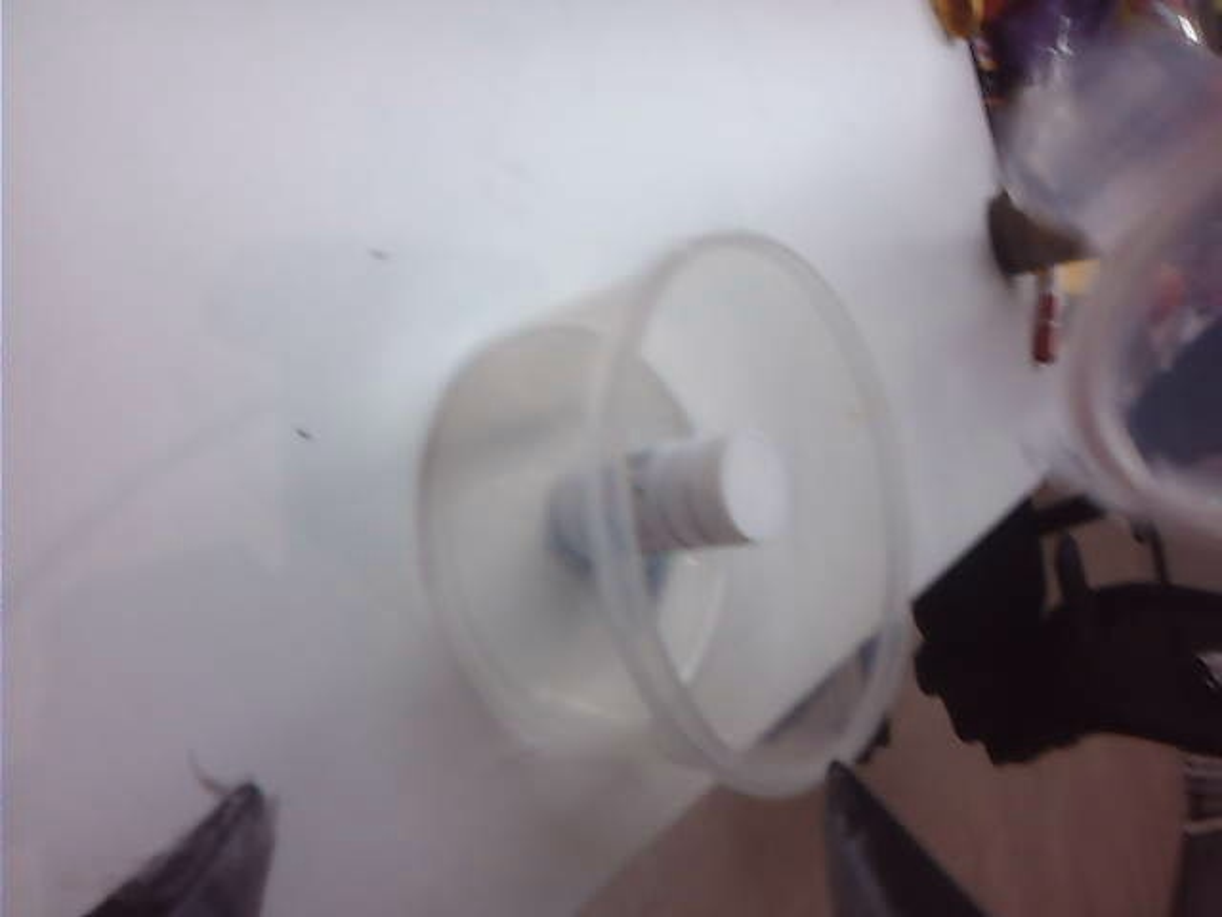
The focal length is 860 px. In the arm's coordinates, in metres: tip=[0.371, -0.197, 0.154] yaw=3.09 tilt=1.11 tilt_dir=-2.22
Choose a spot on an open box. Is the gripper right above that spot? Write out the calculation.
Open box: pixel (659, 518)
Going straight down, the gripper lands at: (110, 775)
Offset right in the picture ≈ 0.112 m
Offset up in the picture ≈ 0.069 m
Picture right, in the arm's axes = (cos(yaw), sin(yaw)) = (cos(3.09), sin(3.09)) = (-0.999, 0.052)
Picture up, in the arm's axes = (-sin(yaw), cos(yaw)) = (-0.052, -0.999)
Move = offset right · picture right + offset up · picture up = 0.112 · (-0.999, 0.052) + 0.069 · (-0.052, -0.999) = (-0.115, -0.063) m
New position = tip + move = (0.371, -0.197) + (-0.115, -0.063) = (0.256, -0.260) m
Length of the move = √((-0.115)² + (-0.063)²) = 0.131 m
Lined up (within 0.02 m)? 0.131 ≥ 0.02, so no
